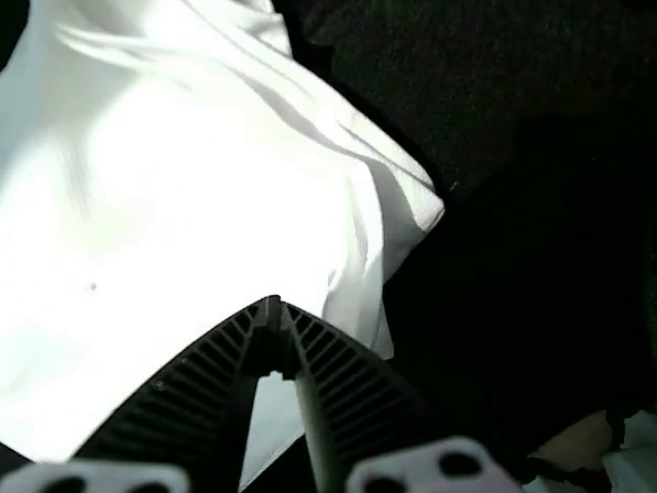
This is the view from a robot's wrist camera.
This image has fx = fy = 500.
depth from camera for point column 276, row 329 -> 4.9 inches.
Estimate how far the white shirt @ column 148, row 206 lies from point column 32, row 62 in the physical scene. -> Approximately 2.1 inches.
What depth would a depth sensor at the camera report for the white shirt @ column 148, row 206? -> Somewhere near 6.7 inches.
